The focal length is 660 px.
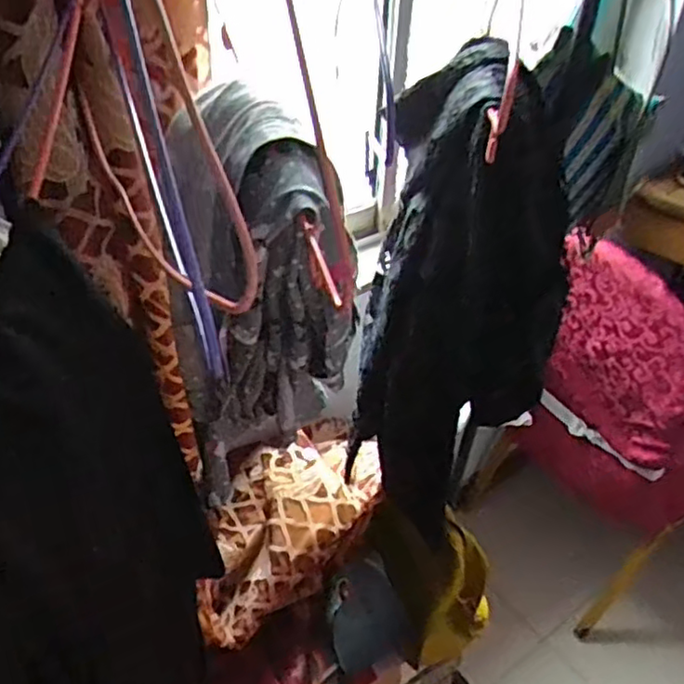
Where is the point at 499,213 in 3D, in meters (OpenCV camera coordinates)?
(0.146, -0.119, 0.613)

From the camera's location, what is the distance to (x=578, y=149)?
0.743 metres

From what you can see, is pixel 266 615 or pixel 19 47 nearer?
pixel 19 47

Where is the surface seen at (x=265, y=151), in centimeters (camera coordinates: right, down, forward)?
(-5.0, -12.3, 42.9)

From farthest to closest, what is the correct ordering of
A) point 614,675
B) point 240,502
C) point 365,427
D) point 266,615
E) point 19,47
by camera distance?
1. point 614,675
2. point 240,502
3. point 266,615
4. point 365,427
5. point 19,47

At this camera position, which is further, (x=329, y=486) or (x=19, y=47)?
(x=329, y=486)

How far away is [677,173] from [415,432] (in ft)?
3.422

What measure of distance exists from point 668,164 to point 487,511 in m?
0.902

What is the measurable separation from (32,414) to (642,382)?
96.8cm

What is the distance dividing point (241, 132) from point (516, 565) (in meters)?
1.425

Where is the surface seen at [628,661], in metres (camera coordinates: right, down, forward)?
(0.664, 0.739, 1.534)

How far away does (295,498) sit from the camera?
3.094 feet

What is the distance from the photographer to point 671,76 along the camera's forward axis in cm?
162.5

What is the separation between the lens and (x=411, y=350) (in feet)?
2.197

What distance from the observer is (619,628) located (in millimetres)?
1556

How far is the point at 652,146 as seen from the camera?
1.487m

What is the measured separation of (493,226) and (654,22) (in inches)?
31.84

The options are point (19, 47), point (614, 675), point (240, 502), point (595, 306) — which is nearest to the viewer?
point (19, 47)

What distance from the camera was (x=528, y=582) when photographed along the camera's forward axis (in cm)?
160.0

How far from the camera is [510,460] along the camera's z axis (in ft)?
5.145

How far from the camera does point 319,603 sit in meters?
0.936

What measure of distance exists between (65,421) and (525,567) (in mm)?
1326

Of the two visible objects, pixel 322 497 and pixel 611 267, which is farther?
pixel 611 267
